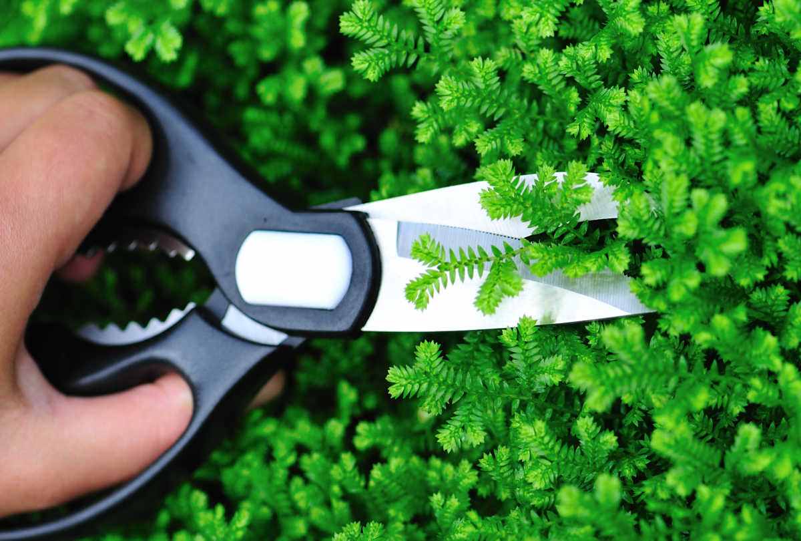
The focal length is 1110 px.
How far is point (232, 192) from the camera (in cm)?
28.6
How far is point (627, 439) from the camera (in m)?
0.262
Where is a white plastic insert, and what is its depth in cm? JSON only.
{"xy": [293, 269], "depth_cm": 27.3}
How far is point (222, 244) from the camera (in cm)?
28.4
